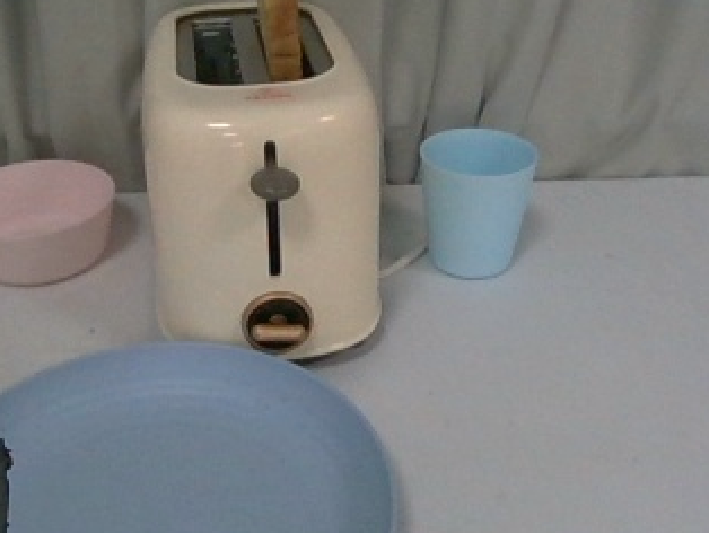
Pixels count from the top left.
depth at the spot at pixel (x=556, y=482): 47 centimetres
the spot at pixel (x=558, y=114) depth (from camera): 71 centimetres
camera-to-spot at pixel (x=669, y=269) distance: 64 centimetres
